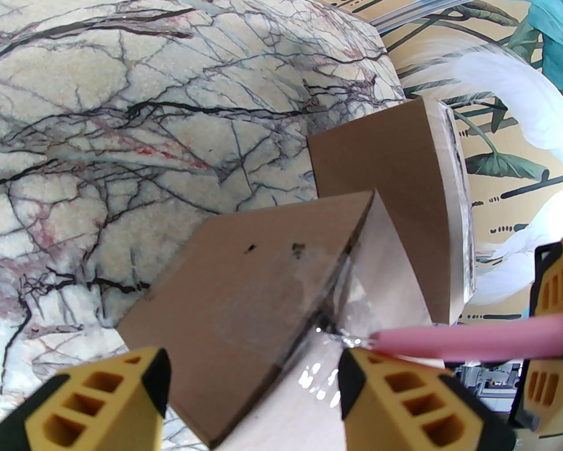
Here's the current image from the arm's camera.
Tell me how far into the scene pixel 270,189 sits, measured from the camera. Use metres. approx. 0.314m
What's farther from the viewpoint: pixel 315,22 or pixel 63,284? pixel 315,22
0.09m — is pixel 119,255 closer than that to the camera? Yes or no? no
Calculate the distance from pixel 180,435 to pixel 400,207. Use metres. approx. 0.318m
Checking: how far is pixel 24,149 from my camera right now, in metres? approx. 0.149m
How far does the camera sit from pixel 180,435, in metres? approx. 0.216m
For this image, determine the depth of pixel 400,207. Use metres. approx. 0.291m
